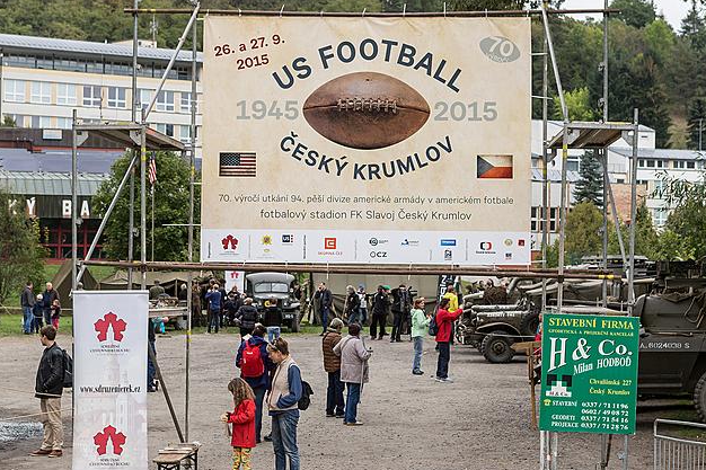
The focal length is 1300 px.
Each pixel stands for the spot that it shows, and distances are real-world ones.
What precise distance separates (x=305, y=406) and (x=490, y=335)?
61.7 ft

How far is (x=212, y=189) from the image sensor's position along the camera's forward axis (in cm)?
1620

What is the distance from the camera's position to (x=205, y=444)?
19.3 metres

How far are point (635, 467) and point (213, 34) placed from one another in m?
8.08

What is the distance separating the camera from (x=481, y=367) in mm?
32431

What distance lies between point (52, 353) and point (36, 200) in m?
60.4

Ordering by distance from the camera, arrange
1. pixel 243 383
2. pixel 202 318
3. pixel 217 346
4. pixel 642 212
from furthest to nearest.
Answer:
pixel 642 212
pixel 202 318
pixel 217 346
pixel 243 383

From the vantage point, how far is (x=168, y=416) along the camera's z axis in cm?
2237

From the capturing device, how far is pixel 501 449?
62.3ft

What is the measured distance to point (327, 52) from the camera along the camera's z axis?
52.6 ft

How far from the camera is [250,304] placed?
3436 centimetres

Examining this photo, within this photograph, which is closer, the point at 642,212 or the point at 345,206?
the point at 345,206

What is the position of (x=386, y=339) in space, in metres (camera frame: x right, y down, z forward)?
(1.08, 3.41, 42.26)

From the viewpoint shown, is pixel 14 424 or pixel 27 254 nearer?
pixel 14 424

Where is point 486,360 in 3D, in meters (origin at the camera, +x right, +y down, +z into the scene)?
(3.51, 3.29, 34.07)

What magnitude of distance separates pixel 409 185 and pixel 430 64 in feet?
4.93

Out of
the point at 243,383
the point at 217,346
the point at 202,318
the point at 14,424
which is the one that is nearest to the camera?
the point at 243,383

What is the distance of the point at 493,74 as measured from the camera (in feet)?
52.0

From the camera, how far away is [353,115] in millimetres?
15913

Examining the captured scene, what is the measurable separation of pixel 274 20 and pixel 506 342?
62.6 feet

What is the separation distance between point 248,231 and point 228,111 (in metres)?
1.51

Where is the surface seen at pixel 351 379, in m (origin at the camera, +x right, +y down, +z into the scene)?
(-0.03, 2.35, 21.19)

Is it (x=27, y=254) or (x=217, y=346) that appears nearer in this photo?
(x=217, y=346)
